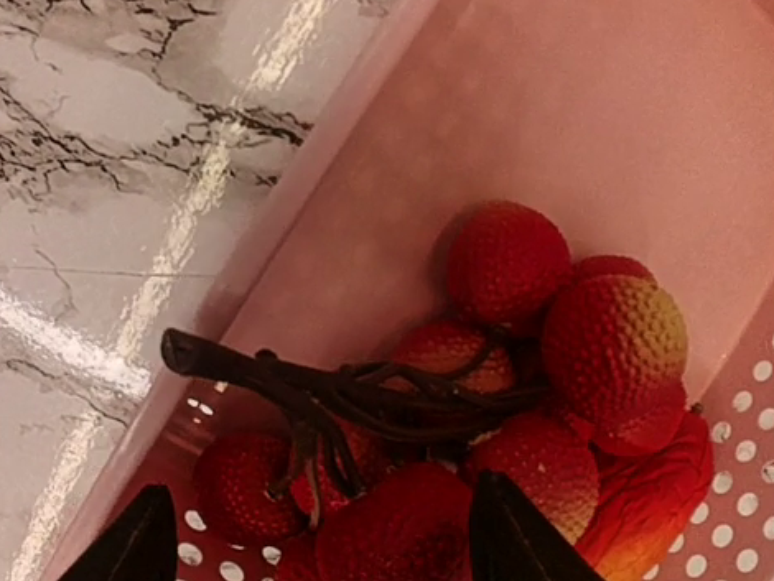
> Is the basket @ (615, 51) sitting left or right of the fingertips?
Right
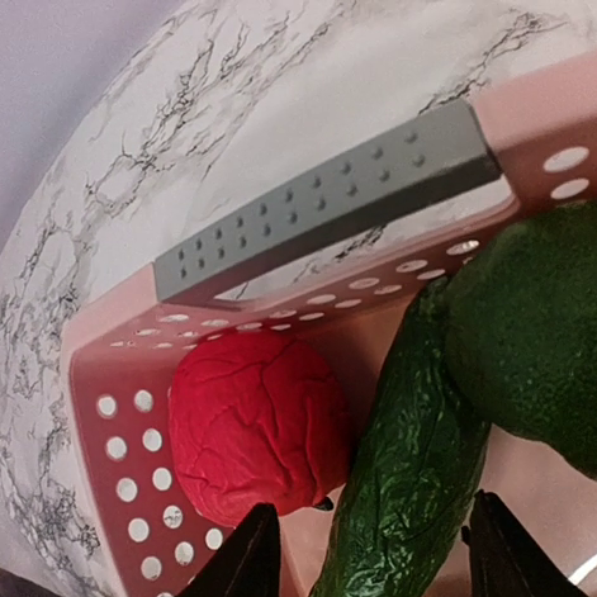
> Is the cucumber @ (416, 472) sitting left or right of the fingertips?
Right
